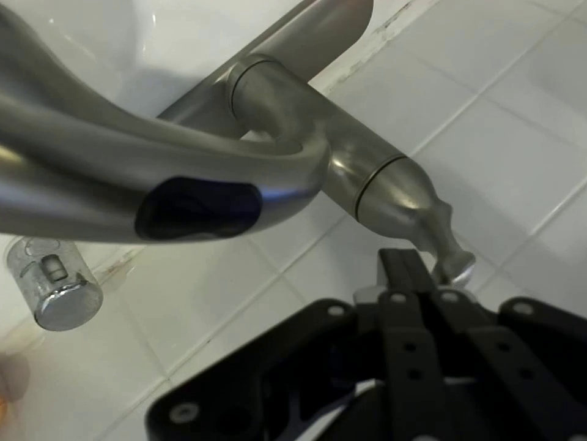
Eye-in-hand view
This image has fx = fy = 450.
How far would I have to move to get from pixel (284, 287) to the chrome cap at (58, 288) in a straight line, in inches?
5.9
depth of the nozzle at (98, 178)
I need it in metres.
0.105
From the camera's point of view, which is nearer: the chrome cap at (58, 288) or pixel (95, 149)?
pixel (95, 149)
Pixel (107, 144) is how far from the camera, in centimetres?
10.6
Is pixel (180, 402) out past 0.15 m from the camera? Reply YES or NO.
NO
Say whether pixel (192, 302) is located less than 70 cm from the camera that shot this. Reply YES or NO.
YES
